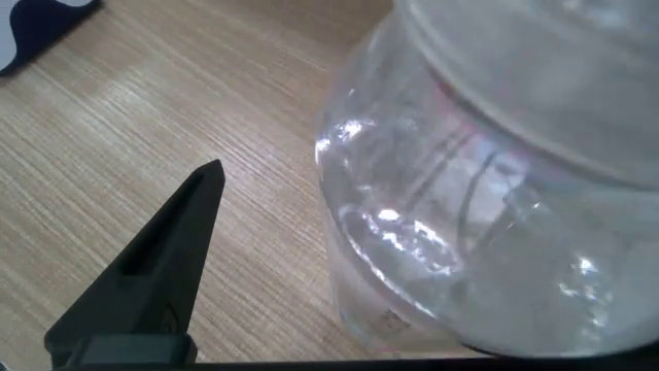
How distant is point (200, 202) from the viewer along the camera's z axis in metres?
0.099

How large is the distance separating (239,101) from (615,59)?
27.7cm

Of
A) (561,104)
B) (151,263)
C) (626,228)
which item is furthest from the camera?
(561,104)

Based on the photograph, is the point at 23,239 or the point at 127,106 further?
the point at 127,106

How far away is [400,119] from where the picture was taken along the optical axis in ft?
0.746

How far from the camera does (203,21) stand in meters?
0.276

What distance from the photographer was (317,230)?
203 millimetres

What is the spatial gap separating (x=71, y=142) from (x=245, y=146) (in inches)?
4.79

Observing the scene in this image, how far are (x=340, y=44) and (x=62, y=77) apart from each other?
213 millimetres

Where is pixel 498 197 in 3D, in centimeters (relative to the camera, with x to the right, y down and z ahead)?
(10.3, 1.0, 20.3)

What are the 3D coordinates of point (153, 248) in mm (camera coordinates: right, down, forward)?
(-43, 16, 82)

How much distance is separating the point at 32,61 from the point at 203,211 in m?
0.270

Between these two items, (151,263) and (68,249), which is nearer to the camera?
(151,263)

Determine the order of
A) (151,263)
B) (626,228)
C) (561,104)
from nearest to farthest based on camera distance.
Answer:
(151,263) → (626,228) → (561,104)

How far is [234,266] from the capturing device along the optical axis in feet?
0.641

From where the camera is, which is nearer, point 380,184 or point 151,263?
point 151,263

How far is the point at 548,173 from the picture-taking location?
21.0 centimetres

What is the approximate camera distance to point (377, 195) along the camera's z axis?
207 mm

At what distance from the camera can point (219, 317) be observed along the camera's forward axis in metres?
0.185

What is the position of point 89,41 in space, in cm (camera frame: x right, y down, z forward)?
(-19.3, -11.2, 26.8)

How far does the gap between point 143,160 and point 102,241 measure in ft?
0.186

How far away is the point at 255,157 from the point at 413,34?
156 mm

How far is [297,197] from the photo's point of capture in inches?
8.32
